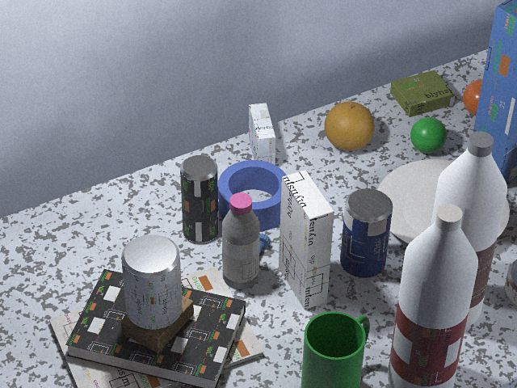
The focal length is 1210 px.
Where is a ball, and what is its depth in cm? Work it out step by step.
Position in the image: (428, 135)
Edges: (410, 135), (446, 135)
Apparent size = 446 - 410 = 36 px
True size ≈ 5.5 cm
Distance from the camera = focal length * true size / apparent size = 1210 * 5.5 / 36 = 184.9 cm
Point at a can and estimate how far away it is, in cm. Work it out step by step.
Position in the image: (199, 198)
Edges: (182, 199), (218, 198)
Apparent size = sqrt((218 - 182)^2 + (199 - 198)^2) = 36 px
True size ≈ 5.1 cm
Distance from the camera = focal length * true size / apparent size = 1210 * 5.1 / 36 = 171.4 cm
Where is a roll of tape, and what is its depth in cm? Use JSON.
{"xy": [253, 180], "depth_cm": 185.1}
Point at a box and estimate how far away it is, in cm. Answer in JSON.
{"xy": [305, 238], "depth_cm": 160.4}
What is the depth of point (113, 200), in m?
1.84
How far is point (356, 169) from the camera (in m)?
1.90
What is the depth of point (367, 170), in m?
1.90
